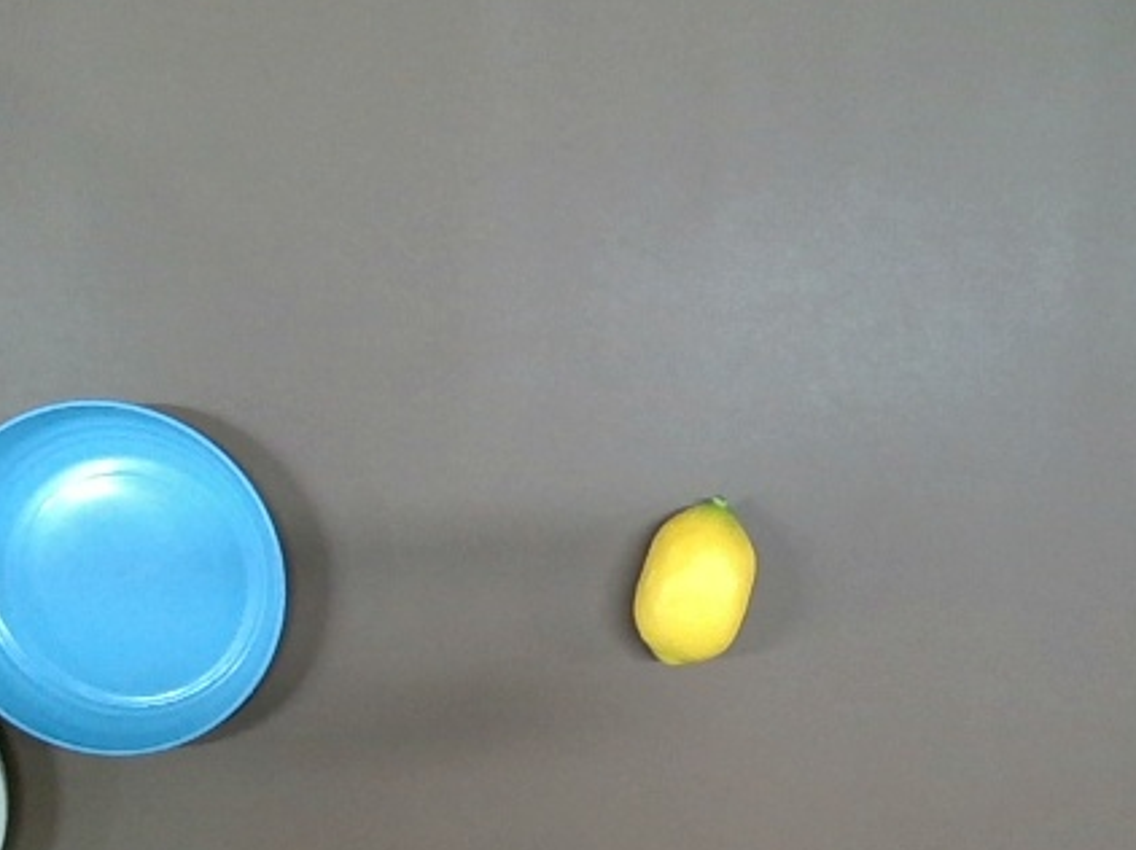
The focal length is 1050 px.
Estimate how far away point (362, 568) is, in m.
0.602
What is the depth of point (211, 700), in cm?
59.2
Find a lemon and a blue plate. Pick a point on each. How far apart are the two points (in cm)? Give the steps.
Lemon: pixel (698, 574), depth ≈ 54.4 cm
Blue plate: pixel (106, 579), depth ≈ 59.2 cm
Gap across the image ≈ 33.6 cm
Depth gap = 59.2 − 54.4 = 4.8 cm
Total distance = √(gap across the image² + depth gap²) = √(33.6² + 4.8²) = 33.9 cm
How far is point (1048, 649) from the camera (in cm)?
60.8
